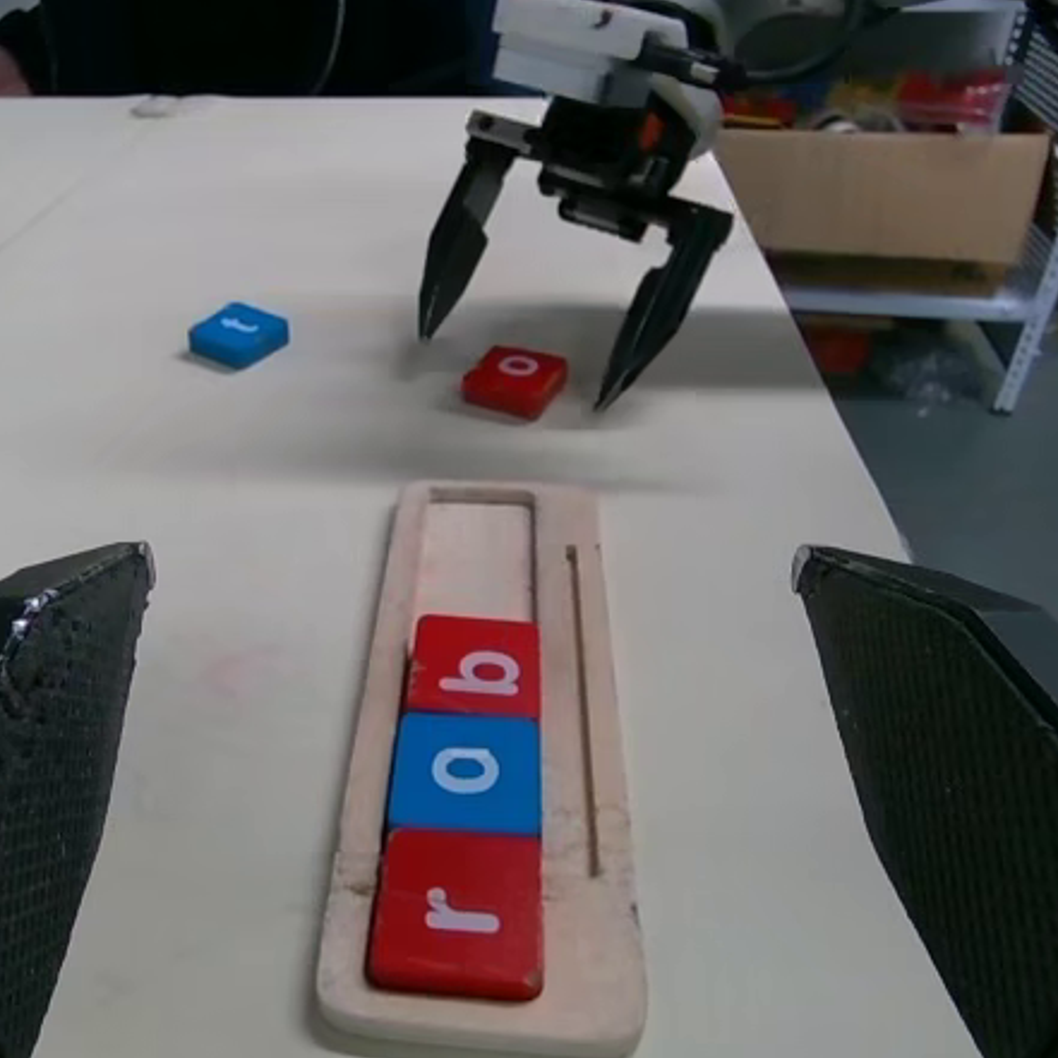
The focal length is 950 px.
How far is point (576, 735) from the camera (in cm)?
22.3
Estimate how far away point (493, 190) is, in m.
0.358
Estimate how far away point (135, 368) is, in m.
0.381
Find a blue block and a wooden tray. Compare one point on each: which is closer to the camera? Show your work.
Blue block: pixel (466, 768), depth ≈ 20.4 cm
Wooden tray: pixel (481, 548), depth ≈ 28.4 cm
Comparison: 20.4 < 28.4
Answer: blue block
